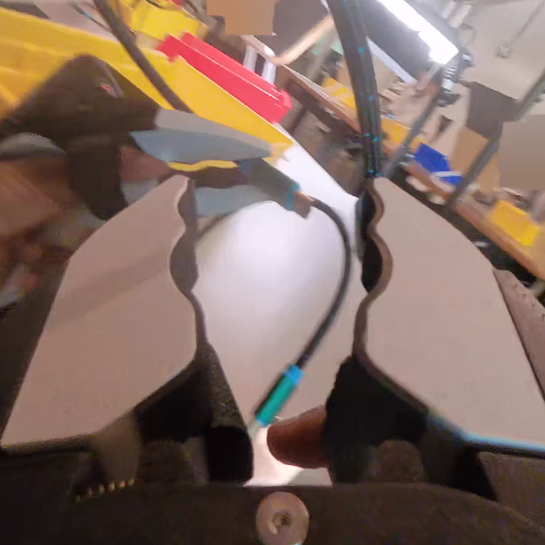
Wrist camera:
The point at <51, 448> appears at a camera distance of 65 millimetres.
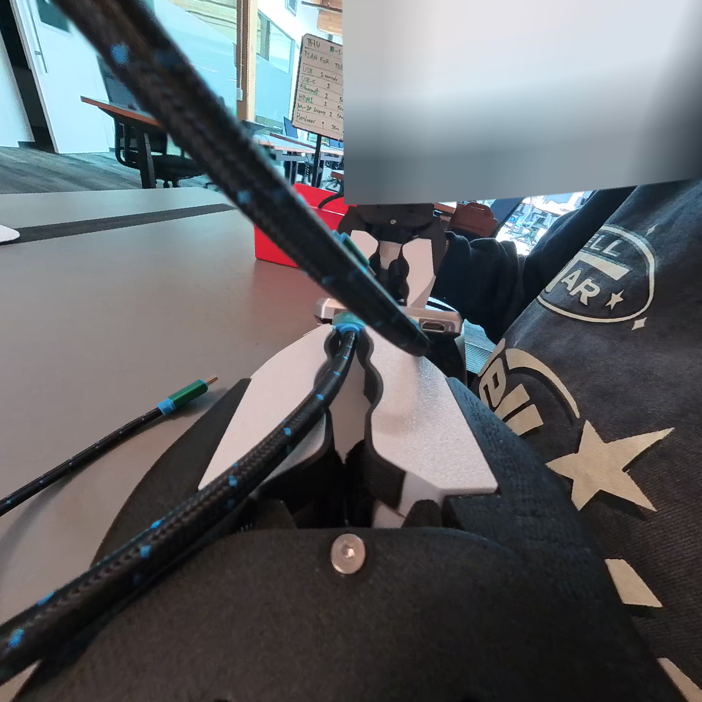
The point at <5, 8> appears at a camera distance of 2909 millimetres.
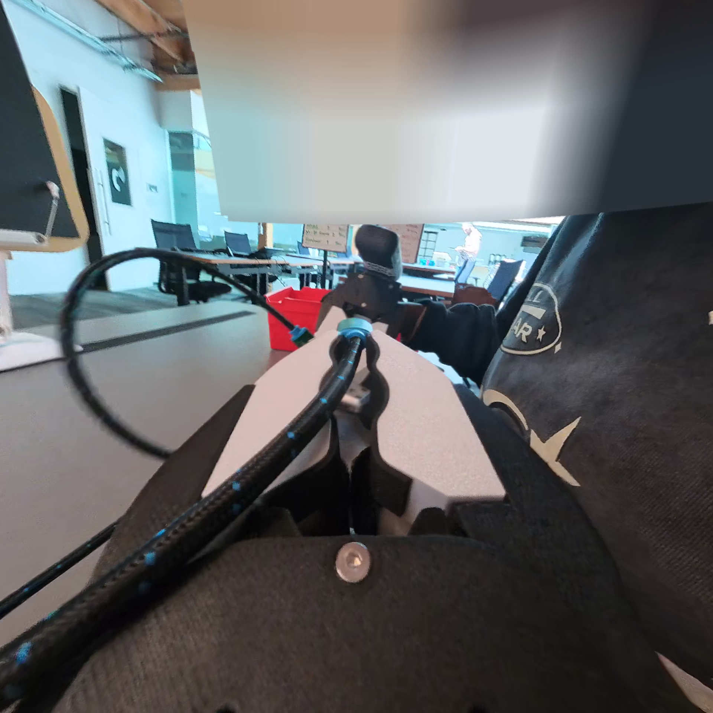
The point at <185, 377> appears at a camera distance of 422 millimetres.
